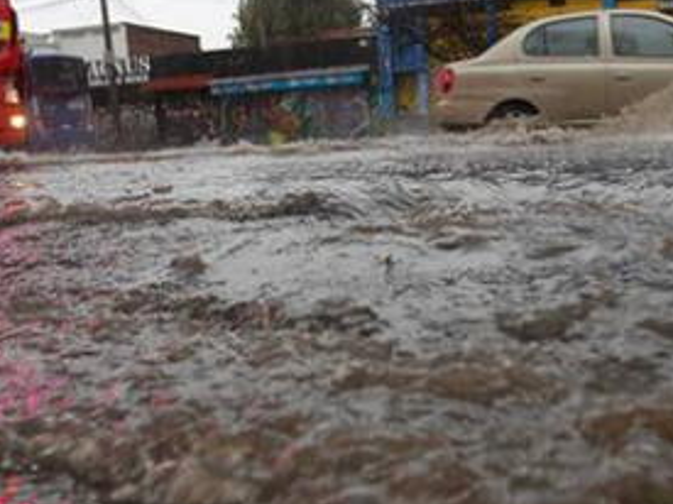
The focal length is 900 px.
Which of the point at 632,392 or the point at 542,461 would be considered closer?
the point at 542,461

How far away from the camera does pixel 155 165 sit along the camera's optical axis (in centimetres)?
772

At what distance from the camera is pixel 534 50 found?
27.7ft

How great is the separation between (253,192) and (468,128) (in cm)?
462

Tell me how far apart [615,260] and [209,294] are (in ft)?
3.30

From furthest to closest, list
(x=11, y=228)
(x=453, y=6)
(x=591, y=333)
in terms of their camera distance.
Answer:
(x=453, y=6), (x=11, y=228), (x=591, y=333)

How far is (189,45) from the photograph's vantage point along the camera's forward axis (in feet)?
161

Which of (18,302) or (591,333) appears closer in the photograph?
(591,333)

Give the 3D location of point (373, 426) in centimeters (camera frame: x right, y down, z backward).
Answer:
(5, 24, -123)

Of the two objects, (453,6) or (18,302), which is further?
(453,6)

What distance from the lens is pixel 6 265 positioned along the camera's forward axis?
9.25 feet

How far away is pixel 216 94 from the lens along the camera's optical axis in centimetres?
2411

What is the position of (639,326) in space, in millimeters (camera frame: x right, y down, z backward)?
(543, 133, -1630)

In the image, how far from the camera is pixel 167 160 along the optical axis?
8541 mm

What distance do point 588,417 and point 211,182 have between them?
4186mm

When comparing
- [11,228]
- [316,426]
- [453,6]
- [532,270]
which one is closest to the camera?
[316,426]

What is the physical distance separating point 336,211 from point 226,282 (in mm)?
1208

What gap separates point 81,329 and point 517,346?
3.09 ft

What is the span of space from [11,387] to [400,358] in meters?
0.67

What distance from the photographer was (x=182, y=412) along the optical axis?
1347mm

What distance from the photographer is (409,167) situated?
5.44 metres

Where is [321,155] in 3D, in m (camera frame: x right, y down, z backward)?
(-0.13, -0.83, -7.71)

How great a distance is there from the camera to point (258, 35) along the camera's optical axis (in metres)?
37.6
